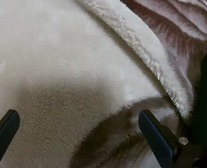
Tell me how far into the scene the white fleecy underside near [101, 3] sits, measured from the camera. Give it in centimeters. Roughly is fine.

approximately 13 cm

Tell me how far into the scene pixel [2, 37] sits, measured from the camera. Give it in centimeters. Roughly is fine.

approximately 13 cm

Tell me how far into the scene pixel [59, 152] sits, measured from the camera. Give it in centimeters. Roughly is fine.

approximately 13 cm

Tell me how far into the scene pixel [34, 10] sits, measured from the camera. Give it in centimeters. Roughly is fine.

approximately 14 cm

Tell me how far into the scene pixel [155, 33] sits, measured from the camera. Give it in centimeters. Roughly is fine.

approximately 16 cm

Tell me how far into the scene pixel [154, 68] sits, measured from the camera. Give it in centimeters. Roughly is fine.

approximately 13 cm

